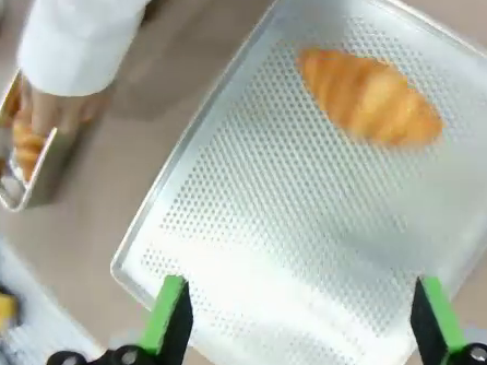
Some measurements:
- which one's actually smaller, the bread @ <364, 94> or the tray @ <300, 231>? Format: JSON
- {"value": "bread"}
- i want the tray @ <300, 231> where the bread @ <364, 94> is. how far left/right, up/down and forward/back in camera terms? I need it in inches. Roughly is fine. Count right and up and forward as positive. Format: JSON
- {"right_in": 2, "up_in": 5, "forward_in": -2}
